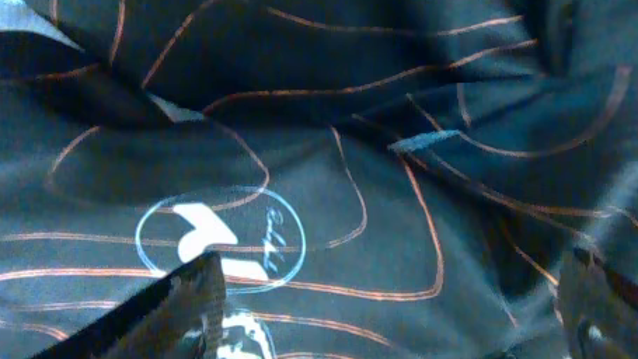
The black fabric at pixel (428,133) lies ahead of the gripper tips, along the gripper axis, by 5.1 cm.
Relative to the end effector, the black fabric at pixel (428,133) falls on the right.
